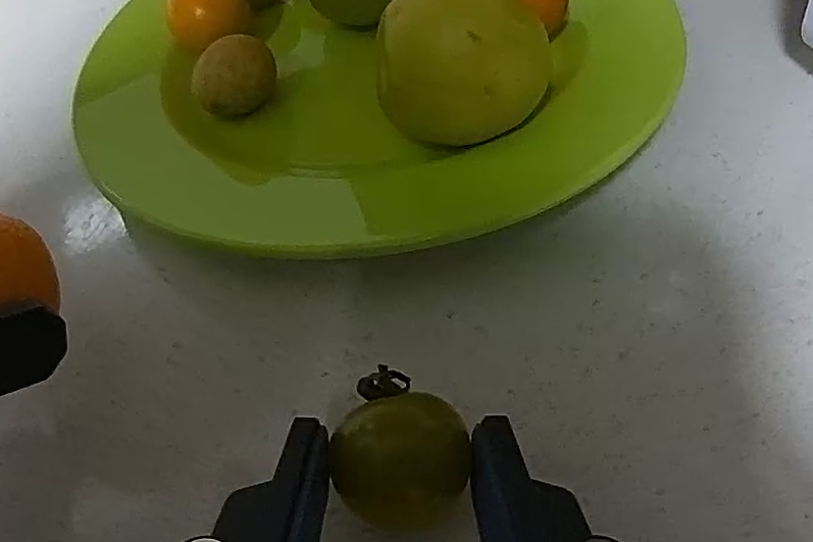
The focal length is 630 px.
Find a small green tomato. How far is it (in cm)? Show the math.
Location: (401, 459)
Opposite edges: (341, 420), (459, 495)
Span in pixels = sqrt((459 - 341)^2 + (495 - 420)^2) = 140 px
True span: about 2.7 cm
Distance = focal length * true span / span in pixels = 630 * 2.7 / 140 = 12.2 cm
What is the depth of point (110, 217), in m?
0.193
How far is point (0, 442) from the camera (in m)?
0.148
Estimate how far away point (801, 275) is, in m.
0.151
